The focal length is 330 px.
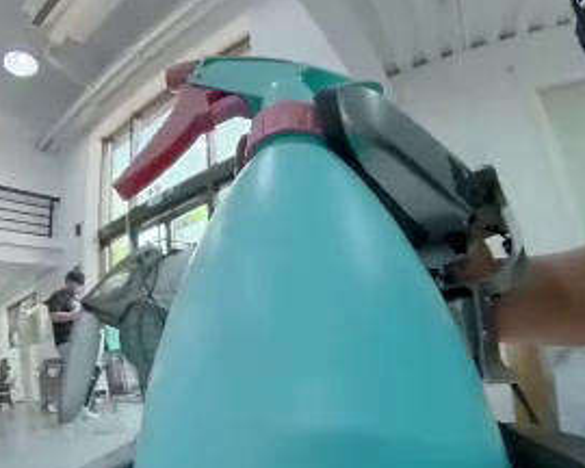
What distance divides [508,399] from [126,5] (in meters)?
6.024

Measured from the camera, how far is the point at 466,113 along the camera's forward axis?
2.290 m

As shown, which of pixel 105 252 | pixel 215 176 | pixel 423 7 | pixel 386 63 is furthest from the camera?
pixel 105 252

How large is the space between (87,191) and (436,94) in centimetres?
522.9

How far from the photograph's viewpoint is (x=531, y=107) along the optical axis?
6.876 ft

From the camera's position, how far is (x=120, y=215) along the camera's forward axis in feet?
16.123

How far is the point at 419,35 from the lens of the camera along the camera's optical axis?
215.7cm

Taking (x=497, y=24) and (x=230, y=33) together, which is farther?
(x=230, y=33)

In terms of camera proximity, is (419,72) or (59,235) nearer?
(419,72)

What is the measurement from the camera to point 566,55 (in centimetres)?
198.4

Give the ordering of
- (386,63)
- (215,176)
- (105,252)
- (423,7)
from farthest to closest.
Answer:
(105,252) → (215,176) → (386,63) → (423,7)

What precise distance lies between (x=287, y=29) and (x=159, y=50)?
2.160 metres

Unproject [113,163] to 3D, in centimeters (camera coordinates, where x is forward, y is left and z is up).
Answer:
(545.7, 313.7, 127.1)

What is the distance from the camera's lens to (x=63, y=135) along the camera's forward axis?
211.17 inches

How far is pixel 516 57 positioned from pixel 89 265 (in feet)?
19.391

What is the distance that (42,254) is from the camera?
4.906m

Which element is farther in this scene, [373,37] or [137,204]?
[137,204]

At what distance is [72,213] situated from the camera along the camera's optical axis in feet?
16.703

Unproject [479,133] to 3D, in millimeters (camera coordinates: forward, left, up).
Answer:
(2236, -1412, 806)

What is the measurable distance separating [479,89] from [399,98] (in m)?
0.649

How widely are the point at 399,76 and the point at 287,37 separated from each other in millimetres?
1440

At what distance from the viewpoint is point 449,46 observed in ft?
7.439

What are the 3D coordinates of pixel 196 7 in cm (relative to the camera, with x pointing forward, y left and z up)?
(383.2, 128.7, 294.7)
